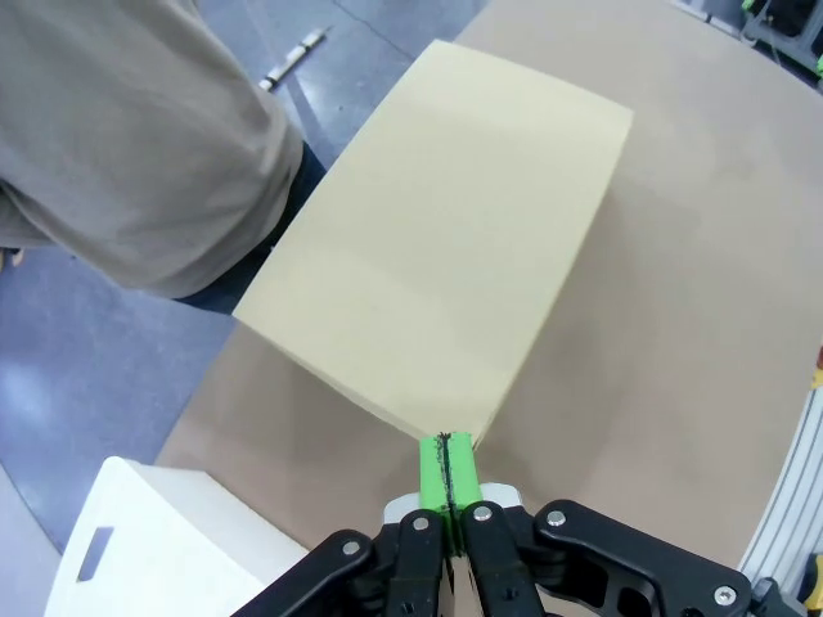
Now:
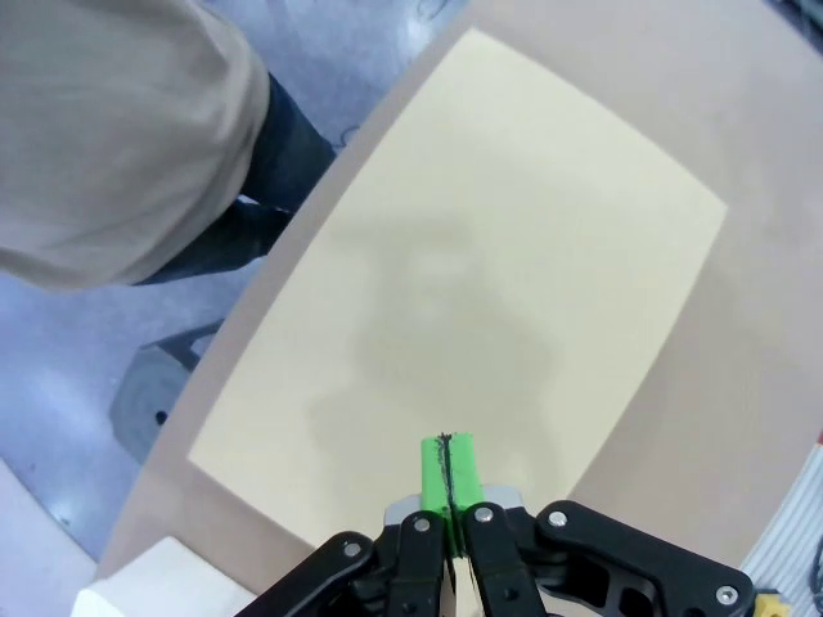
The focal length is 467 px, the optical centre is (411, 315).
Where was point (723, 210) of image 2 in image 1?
[634, 117]
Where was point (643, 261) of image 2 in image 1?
[573, 151]
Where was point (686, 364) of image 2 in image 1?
[662, 279]
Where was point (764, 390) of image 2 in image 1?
[748, 301]
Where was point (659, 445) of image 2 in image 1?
[654, 352]
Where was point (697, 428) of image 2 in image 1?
[689, 336]
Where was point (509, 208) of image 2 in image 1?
[469, 130]
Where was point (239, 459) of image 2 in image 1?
[274, 312]
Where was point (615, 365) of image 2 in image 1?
[564, 218]
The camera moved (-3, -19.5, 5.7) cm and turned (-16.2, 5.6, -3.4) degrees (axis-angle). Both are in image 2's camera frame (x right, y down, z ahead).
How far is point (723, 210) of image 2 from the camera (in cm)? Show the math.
Same point in image 1: (634, 117)
Lens distortion: too large to triangulate
Depth by eye ≈ 26.4 cm
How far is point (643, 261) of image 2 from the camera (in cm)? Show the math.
Same point in image 1: (573, 151)
Lens distortion: too large to triangulate
Depth by eye ≈ 26.4 cm
